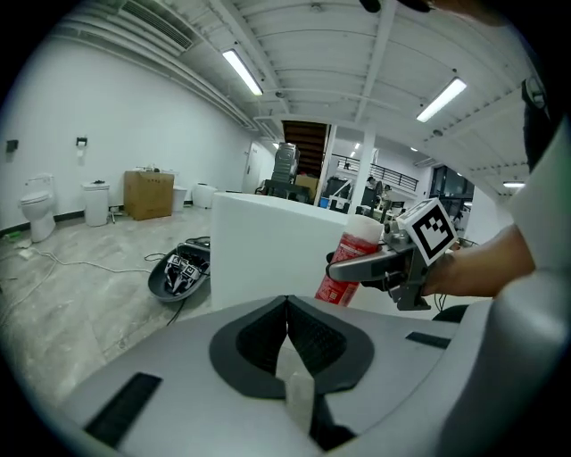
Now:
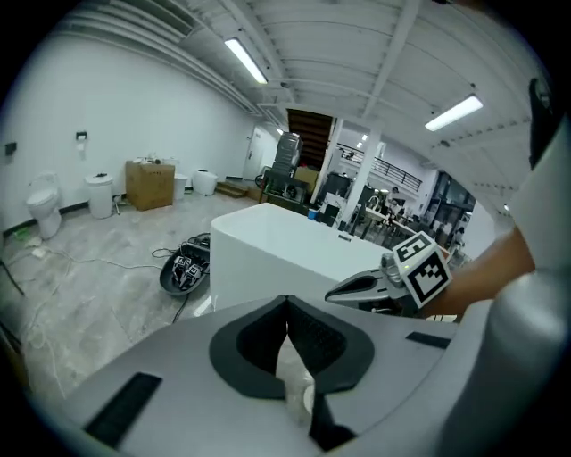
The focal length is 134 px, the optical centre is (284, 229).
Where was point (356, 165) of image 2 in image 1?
[353, 173]
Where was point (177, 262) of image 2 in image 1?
[170, 262]
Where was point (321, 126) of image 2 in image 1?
[316, 135]
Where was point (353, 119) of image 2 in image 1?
[347, 123]
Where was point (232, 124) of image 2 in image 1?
[229, 139]
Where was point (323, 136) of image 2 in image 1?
[319, 145]
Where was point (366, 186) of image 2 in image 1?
[367, 187]
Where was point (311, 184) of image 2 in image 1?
[312, 190]
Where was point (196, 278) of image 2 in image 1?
[194, 280]
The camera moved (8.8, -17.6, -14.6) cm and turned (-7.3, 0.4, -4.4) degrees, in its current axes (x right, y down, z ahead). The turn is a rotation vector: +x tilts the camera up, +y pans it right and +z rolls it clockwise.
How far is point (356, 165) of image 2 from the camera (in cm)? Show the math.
Match in image 1: (353, 173)
Lens distortion: too large to triangulate
Depth by eye ≈ 743.7 cm
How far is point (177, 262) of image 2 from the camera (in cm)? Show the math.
Match in image 1: (170, 262)
Lens distortion: too large to triangulate
Depth by eye ≈ 76.7 cm
